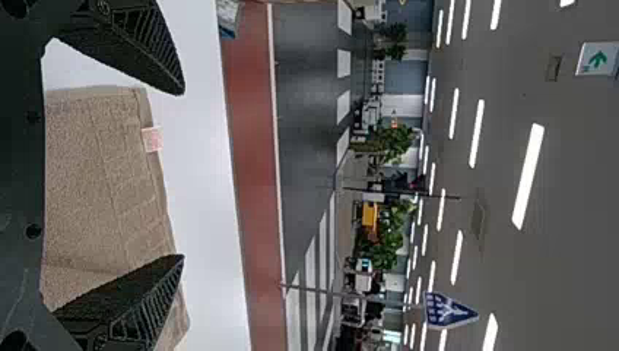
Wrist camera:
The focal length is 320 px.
Comparing the surface at [451, 142] with the surface at [256, 157], the nearer to the camera is the surface at [256, 157].
Behind the surface at [564, 111], at a greater camera distance, sits the surface at [418, 107], by 10.75 m.
The camera depth at the surface at [599, 247] is 2.41 m.
From the camera's viewpoint, the closer of the surface at [302, 296] and the surface at [285, 186] is the surface at [285, 186].
The segment joining the surface at [418, 107] and the surface at [285, 186] has a length of 11.72 m.
